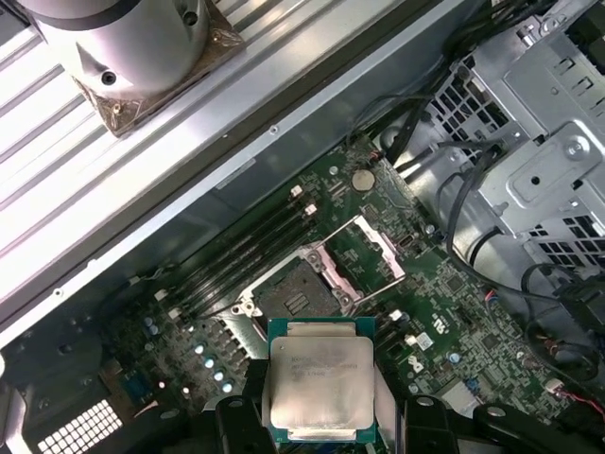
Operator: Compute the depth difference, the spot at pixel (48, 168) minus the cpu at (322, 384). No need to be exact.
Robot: The spot at pixel (48, 168) is farther by 21 centimetres.
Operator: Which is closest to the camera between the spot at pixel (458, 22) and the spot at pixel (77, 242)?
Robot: The spot at pixel (458, 22) is in front.
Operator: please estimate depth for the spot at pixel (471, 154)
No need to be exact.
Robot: The spot at pixel (471, 154) sits about 34 centimetres away.
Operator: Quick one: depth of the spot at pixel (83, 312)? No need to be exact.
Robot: Close to 27 centimetres.
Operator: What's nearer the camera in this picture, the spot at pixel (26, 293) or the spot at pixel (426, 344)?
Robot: The spot at pixel (26, 293) is the nearer one.
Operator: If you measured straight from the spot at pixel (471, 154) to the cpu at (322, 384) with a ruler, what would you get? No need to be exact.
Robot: approx 27 centimetres
